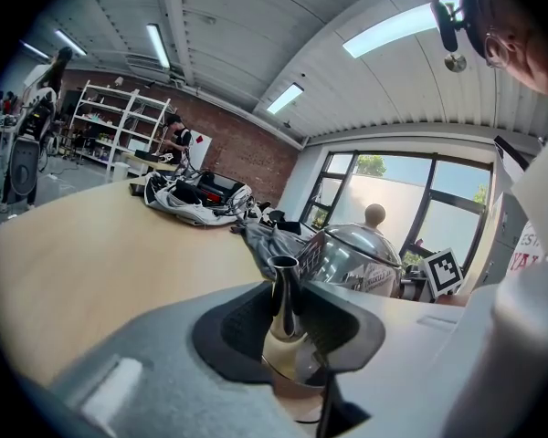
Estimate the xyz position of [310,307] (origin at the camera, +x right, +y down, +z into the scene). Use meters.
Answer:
(0.024, 0.060, 0.082)

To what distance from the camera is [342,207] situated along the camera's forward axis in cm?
276.6

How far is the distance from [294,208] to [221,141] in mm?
2697

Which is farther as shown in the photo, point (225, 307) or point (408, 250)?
point (408, 250)

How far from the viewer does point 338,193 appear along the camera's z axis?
292.7cm

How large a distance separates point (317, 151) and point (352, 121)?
136.7 centimetres

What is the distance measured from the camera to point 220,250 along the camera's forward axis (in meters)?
0.36

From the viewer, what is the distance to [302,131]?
3614 millimetres

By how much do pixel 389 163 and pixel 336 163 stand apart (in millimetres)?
1400

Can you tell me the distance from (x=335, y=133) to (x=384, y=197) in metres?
2.02

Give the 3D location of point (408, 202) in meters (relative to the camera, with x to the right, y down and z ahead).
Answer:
(2.102, -0.256, 1.596)

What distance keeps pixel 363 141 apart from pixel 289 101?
1.67 metres

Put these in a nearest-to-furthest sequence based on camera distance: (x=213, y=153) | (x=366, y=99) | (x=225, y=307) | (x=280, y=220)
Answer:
(x=225, y=307), (x=280, y=220), (x=366, y=99), (x=213, y=153)

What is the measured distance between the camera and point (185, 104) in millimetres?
2592

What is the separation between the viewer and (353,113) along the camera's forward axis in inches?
75.72

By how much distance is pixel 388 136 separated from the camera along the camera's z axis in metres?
1.75

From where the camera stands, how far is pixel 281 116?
3153 millimetres

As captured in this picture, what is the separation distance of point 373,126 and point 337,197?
1682 mm

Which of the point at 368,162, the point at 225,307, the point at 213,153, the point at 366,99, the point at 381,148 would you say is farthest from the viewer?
the point at 213,153

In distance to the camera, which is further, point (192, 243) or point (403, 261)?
point (403, 261)

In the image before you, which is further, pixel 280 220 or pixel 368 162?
pixel 368 162

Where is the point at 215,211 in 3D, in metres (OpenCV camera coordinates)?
(-0.205, -0.026, 0.463)

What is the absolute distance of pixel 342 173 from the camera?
9.672 feet
